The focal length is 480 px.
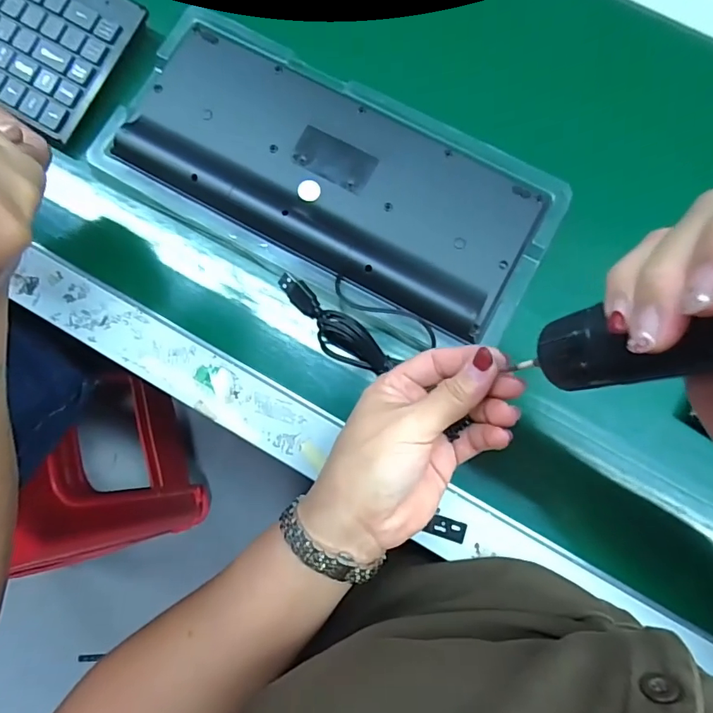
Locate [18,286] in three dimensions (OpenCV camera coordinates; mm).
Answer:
(-245, -51, 347)

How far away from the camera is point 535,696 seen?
18.9 cm

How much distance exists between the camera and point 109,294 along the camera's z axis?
0.35 metres

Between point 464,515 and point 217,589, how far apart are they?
0.530 ft

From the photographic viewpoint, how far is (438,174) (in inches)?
13.58

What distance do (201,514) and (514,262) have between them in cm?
90.2

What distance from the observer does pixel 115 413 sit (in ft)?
3.49

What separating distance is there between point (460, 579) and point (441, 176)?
0.898 ft

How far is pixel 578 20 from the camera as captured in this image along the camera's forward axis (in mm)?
389

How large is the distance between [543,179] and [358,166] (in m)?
0.14

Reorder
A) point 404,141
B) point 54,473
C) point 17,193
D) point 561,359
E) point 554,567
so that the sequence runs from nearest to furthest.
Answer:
point 17,193, point 561,359, point 554,567, point 404,141, point 54,473

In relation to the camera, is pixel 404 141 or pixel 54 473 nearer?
pixel 404 141

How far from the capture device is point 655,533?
34.2 cm

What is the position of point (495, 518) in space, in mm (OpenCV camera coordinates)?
(94, 109, 323)

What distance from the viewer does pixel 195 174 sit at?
1.103 feet

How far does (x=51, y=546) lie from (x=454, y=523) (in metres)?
0.55

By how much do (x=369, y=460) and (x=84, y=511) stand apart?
577 millimetres

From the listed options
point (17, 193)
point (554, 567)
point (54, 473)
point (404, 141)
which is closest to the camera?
point (17, 193)

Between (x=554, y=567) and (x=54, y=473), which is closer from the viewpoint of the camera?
(x=554, y=567)

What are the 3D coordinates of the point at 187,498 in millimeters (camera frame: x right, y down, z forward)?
(-337, 283, 954)

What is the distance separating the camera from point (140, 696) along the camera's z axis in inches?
9.75

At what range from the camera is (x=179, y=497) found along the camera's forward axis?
922mm

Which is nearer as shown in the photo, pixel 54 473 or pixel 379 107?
pixel 379 107
